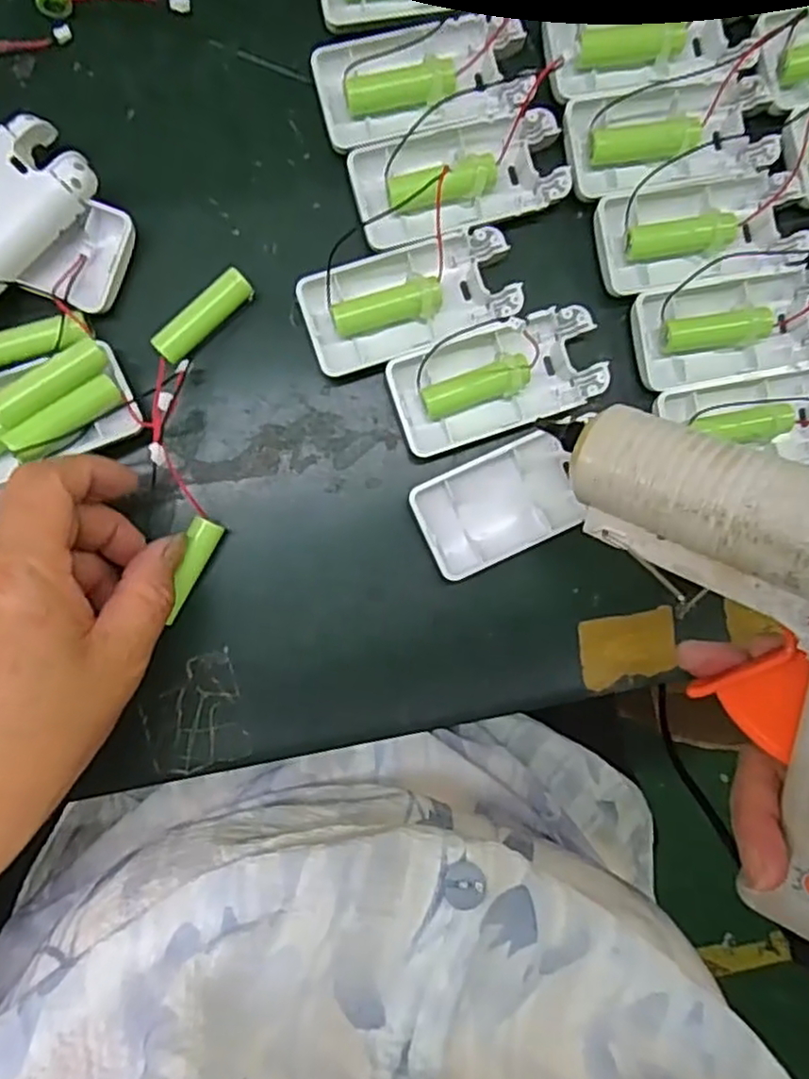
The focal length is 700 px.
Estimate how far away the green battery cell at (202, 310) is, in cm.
30.9
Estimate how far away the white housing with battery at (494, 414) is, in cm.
31.5
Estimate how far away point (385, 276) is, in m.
0.306
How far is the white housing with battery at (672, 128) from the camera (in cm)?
31.6
